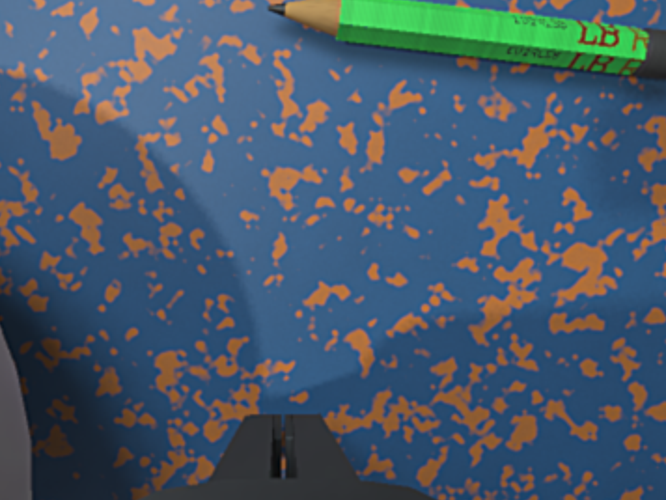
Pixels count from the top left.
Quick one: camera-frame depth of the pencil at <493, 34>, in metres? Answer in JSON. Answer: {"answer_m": 0.137}
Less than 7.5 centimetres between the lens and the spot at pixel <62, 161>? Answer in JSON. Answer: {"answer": false}
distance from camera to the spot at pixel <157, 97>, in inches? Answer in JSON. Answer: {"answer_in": 5.6}
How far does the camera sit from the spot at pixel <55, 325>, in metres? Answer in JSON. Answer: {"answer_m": 0.148}
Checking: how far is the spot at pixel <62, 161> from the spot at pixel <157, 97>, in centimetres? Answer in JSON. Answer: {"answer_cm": 2.8}
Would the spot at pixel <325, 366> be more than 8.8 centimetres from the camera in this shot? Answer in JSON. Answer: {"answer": true}
